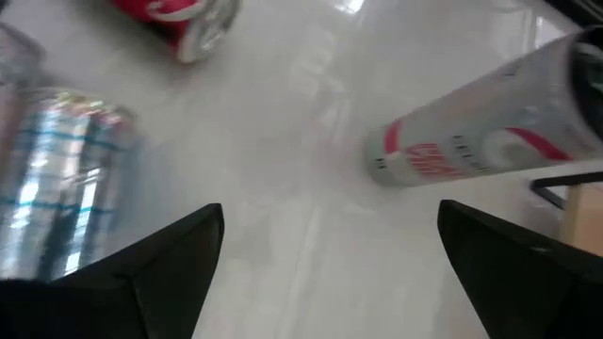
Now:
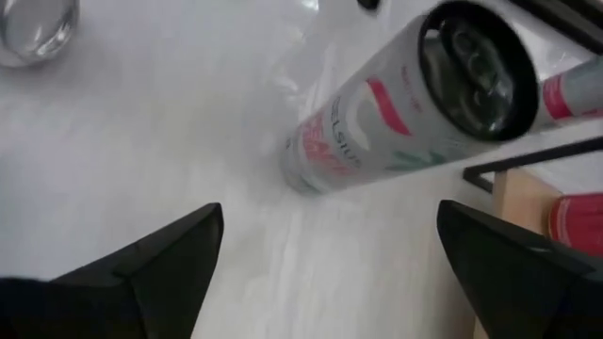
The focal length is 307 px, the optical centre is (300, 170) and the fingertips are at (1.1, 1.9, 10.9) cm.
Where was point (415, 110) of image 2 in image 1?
[566, 131]
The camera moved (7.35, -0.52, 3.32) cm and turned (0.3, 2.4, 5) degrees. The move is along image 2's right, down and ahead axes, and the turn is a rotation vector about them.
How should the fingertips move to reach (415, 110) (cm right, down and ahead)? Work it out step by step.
Same point in image 1: (566, 131)
Lens distortion: small
Corrected for the turn = (566, 131) rotated by (-0.3, -2.4, -5) degrees = (540, 112)
Disparity in x = 540 - 415 = 125 px
Pixels from centre = 540 - 300 = 240 px
Depth = (focal length × move right - pixels from centre × move ahead) / disparity = (307 × 7.35 - 240 × 3.32) / 125 = (2256.45 - 796.8) / 125 = 1459.65 / 125 = 11.7 cm
Right of the camera = (x - centre x) × depth / focal length = (415 - 300) × 11.7 / 307 = 4.4 cm
Down from the camera = (y - centre y) × depth / focal length = (110 - 170) × 11.7 / 307 = -2.3 cm
From the fingertips = (right, down, depth) - fingertips = (4.4, -2.3, 11.7) - (1.1, 1.9, 10.9) = (3.3, -4.2, 0.8) cm
Would closing now pinch that exact spot? no
